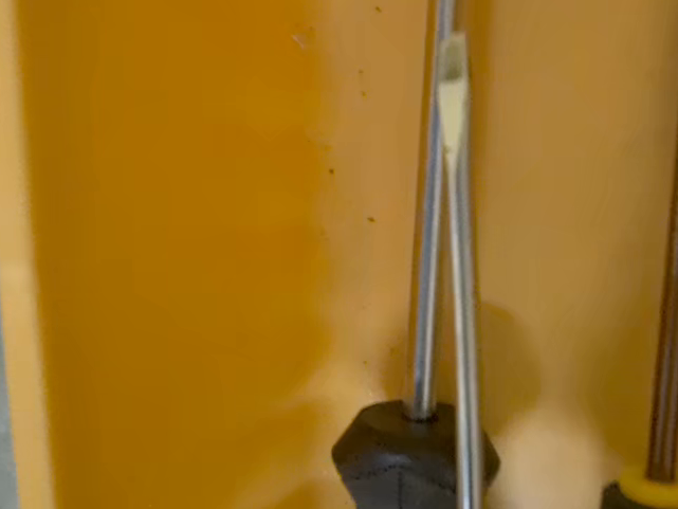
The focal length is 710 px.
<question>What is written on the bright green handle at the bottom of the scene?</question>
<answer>The handle is black, not green, and no writing is visible on it.</answer>
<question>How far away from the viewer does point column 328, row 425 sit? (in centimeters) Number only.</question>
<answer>14.3</answer>
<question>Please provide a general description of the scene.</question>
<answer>The photo shows a close view of tools lying on a yellow-orange surface marked with a few small dark specks. Two metal shafts cross near the centre, one of which ends in a flat tip, while another shaft is partly visible at the right edge.</answer>
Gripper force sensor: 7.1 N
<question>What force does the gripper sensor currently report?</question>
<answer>7.1 N.</answer>
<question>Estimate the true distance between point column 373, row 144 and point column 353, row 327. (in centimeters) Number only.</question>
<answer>3.3</answer>
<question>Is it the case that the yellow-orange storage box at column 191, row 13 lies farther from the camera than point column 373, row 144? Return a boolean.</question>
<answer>False</answer>
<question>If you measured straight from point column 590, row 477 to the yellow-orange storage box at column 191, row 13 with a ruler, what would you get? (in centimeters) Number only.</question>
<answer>9.9</answer>
